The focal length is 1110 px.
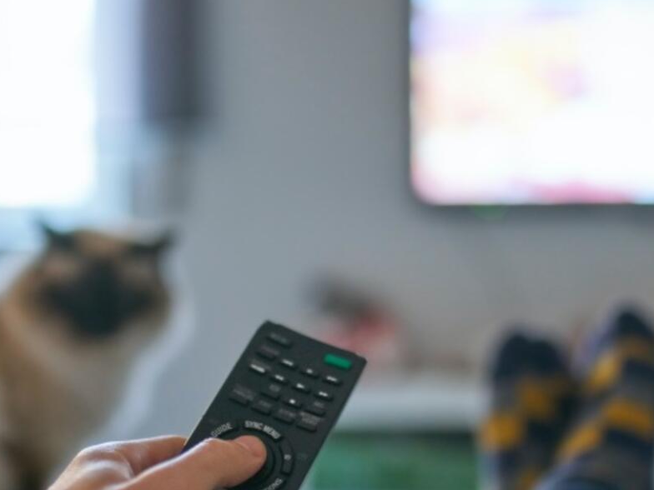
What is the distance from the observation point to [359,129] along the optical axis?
2483mm

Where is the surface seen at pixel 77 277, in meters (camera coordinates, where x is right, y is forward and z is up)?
(-0.33, 1.45, -0.04)

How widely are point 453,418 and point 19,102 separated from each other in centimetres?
121

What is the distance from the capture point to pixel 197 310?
2.51m

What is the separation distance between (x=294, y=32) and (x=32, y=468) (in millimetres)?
1436

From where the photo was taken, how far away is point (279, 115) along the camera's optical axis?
2496mm

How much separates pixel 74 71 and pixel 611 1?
3.91ft

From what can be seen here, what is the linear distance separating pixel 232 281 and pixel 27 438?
119 cm

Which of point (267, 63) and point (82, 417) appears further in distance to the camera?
point (267, 63)

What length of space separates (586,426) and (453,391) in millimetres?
800

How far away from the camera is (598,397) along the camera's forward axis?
1484mm

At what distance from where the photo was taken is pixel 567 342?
2.35m

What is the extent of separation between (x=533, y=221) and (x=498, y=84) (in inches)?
12.4

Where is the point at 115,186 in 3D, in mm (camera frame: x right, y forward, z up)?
(-488, 2568, 135)

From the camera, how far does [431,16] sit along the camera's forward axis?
2362 mm

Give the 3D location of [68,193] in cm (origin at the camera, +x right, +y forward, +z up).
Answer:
(-61, 264, 12)

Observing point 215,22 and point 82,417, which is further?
point 215,22

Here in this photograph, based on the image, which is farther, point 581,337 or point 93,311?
point 581,337

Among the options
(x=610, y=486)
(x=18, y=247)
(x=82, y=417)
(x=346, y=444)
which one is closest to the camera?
(x=610, y=486)

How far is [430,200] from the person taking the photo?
2368mm

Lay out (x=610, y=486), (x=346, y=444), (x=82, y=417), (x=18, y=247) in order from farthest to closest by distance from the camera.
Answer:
(x=18, y=247), (x=346, y=444), (x=82, y=417), (x=610, y=486)

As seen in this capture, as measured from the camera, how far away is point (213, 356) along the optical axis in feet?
8.22

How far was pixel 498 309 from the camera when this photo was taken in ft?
8.06
